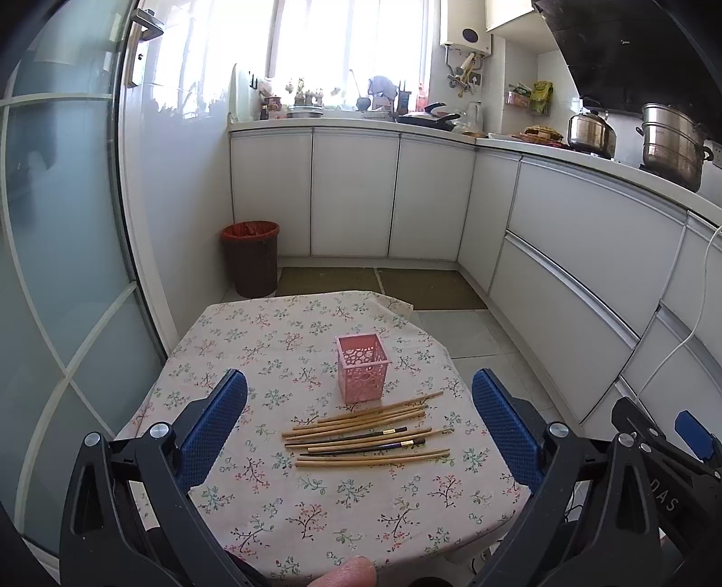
If the bin seen at (249, 243) slid sideways at a constant speed, which way, left or right, would get it out of the photo later? Answer: right
In which direction, right or left, would the bin seen at (249, 243) travel across the frame if it were brought toward the middle? Answer: right
